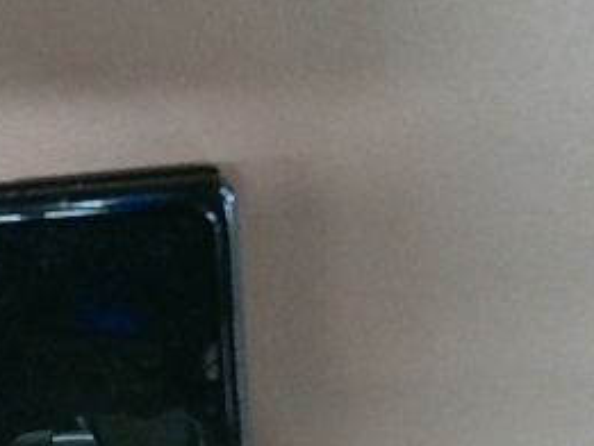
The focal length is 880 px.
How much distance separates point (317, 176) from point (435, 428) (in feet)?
0.160

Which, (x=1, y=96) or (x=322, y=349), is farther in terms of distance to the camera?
(x=322, y=349)

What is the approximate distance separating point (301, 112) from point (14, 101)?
41 mm

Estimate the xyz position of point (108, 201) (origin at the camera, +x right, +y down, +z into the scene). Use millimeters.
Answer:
(-26, -3, 119)

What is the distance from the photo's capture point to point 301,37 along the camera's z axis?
0.125m

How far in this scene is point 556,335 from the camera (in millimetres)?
148

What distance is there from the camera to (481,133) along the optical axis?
13.4 centimetres

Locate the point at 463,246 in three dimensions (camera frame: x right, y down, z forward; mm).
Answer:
(24, 4, 140)

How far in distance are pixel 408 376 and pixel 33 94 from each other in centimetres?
7.4

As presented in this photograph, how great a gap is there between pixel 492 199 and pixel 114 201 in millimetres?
57

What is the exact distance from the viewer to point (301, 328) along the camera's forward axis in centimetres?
14.0

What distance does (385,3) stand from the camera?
12.5cm

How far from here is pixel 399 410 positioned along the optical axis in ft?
0.485

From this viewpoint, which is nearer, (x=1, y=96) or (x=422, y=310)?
(x=1, y=96)

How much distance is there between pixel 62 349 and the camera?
0.404ft

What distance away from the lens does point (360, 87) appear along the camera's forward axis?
0.422ft

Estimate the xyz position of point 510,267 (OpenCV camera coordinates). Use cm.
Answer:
(3.2, 0.7, 14.2)

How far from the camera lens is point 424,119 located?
0.432ft

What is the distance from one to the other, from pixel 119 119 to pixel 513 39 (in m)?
0.056
